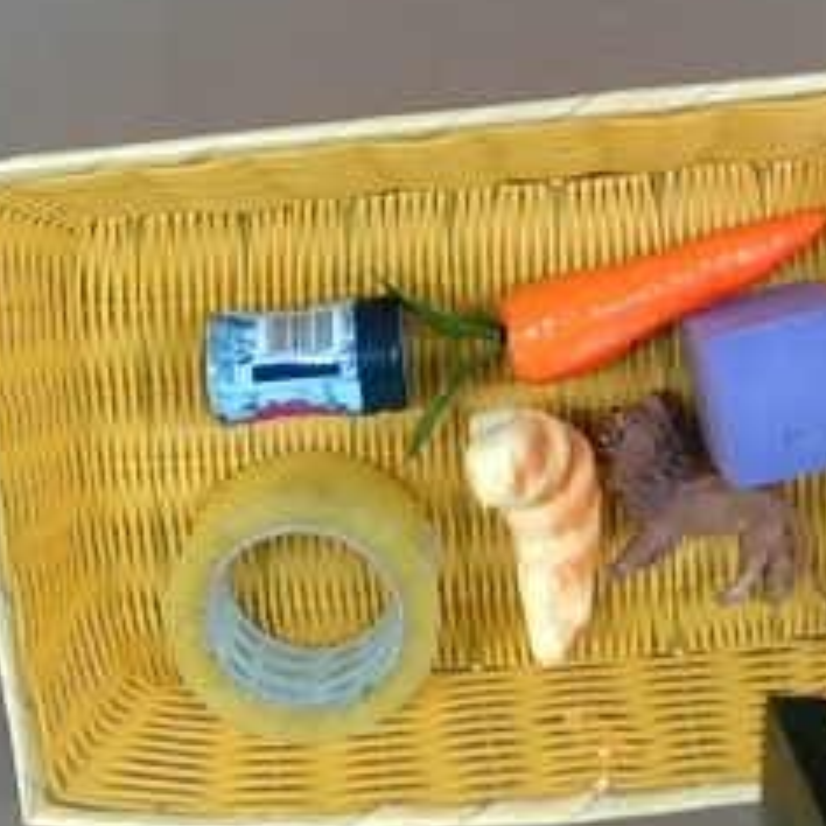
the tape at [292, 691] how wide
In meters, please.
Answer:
About 0.110 m, judging by the image.
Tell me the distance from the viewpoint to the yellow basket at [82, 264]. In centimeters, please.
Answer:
About 56.5 cm.
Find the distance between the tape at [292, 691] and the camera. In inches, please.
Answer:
22.1 in or so.
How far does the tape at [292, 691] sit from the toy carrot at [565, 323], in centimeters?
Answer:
Straight line: 19.2 cm.
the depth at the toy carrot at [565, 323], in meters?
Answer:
Close to 0.536 m.
